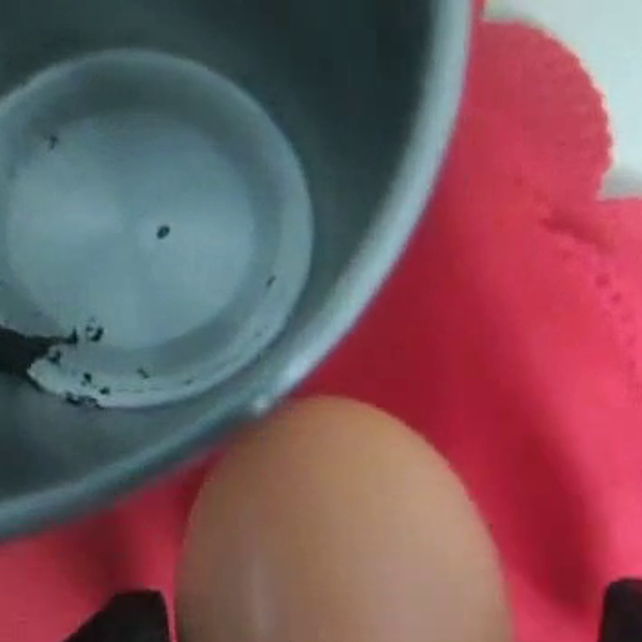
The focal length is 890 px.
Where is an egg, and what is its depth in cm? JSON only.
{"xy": [339, 619], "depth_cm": 9.8}
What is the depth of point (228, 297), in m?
0.137
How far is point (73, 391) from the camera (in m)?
0.134
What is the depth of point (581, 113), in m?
0.144
